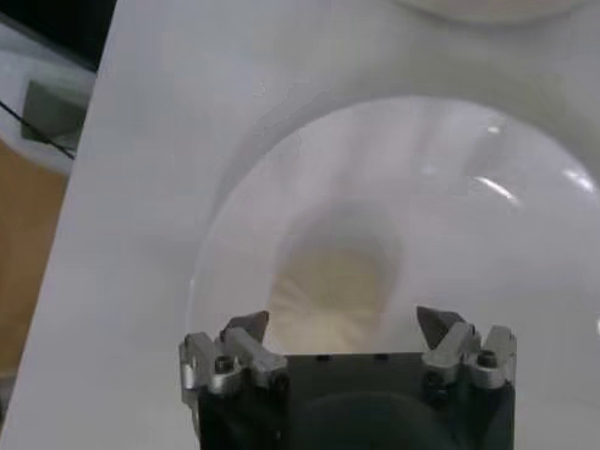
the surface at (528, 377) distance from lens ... 28 cm
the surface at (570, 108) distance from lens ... 29 cm
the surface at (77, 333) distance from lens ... 31 cm
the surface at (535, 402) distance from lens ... 27 cm
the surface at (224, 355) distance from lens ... 17 cm
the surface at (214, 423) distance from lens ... 14 cm
